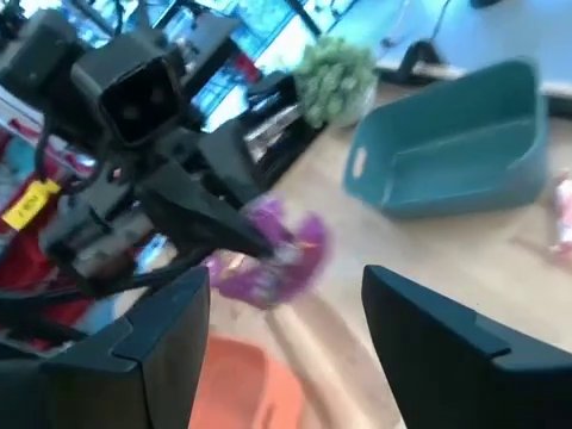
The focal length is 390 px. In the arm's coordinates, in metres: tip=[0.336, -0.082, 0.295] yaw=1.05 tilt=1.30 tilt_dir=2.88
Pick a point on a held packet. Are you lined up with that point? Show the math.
Held packet: pixel (277, 257)
Going straight down, the gripper lands: below the image
Offset right in the image ≈ -0.037 m
Offset up in the image ≈ 0.058 m
Image right, in the arm's axes = (cos(yaw), sin(yaw)) = (cos(1.05), sin(1.05)) = (0.498, 0.867)
Image up, in the arm's axes = (-sin(yaw), cos(yaw)) = (-0.867, 0.498)
Move = offset right × image right + offset up × image up = -0.037 × (0.498, 0.867) + 0.058 × (-0.867, 0.498) = (-0.069, -0.003) m
Goal = tip + move = (0.336, -0.082) + (-0.069, -0.003) = (0.267, -0.085) m
Distance to move = √((-0.069)² + (-0.003)²) = 0.069 m
Lined up (within 0.02 m)? 0.069 ≥ 0.02, so no
